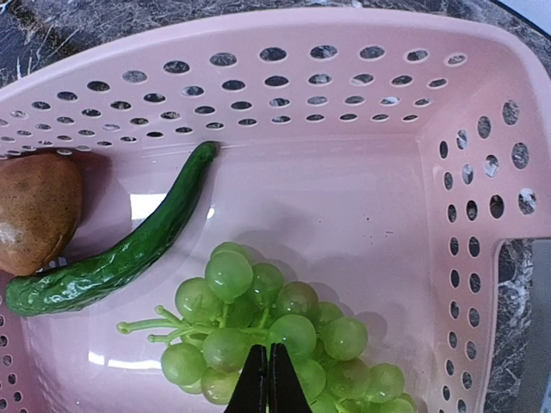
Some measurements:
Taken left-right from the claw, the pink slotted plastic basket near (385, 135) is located 0.059 m to the right.
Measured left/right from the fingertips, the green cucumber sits 0.097 m to the left.
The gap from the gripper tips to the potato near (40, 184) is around 0.125 m.
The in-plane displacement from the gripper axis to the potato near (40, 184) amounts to 0.107 m to the left and 0.049 m up.
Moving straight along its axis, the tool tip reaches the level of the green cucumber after 0.029 m.
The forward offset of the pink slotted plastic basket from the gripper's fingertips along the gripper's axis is 0.078 m.
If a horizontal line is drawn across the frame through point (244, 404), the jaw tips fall above it.
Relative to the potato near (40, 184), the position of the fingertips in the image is lower.
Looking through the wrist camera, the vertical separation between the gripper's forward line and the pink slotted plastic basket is 0.060 m up.
